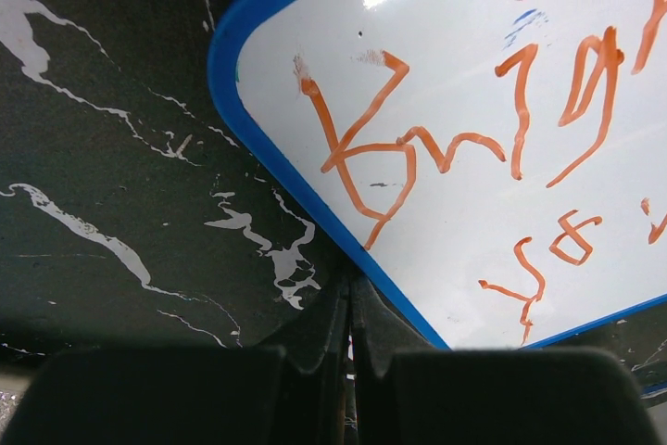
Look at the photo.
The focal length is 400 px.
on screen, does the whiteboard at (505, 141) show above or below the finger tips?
In the picture, the whiteboard at (505, 141) is above the finger tips.

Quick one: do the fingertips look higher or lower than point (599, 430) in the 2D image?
The fingertips are higher in the 2D image.

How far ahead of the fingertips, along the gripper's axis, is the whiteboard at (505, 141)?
10 mm.

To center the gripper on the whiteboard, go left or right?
The answer is right.

